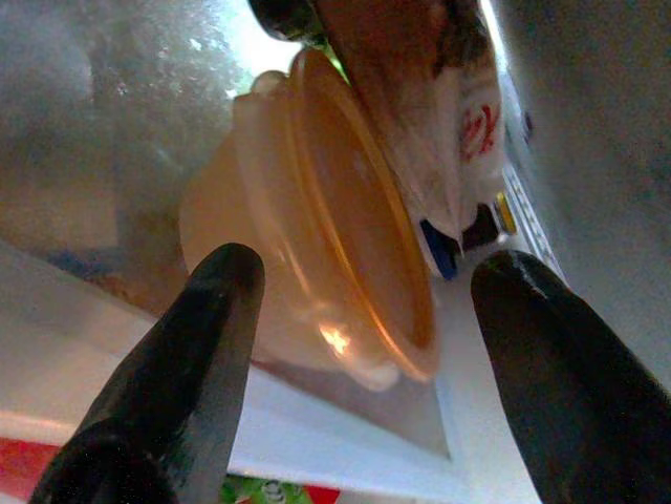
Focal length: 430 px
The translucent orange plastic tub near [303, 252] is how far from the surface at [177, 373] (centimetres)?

7.7 centimeters.

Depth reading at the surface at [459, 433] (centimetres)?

42.8 centimeters.

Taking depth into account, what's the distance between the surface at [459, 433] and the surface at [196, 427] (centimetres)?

42.3 centimeters.

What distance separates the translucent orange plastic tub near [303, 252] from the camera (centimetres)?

13.6 centimeters.

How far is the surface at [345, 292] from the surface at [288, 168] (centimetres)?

4.4 centimeters.

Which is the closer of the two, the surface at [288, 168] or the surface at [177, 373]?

The surface at [177, 373].

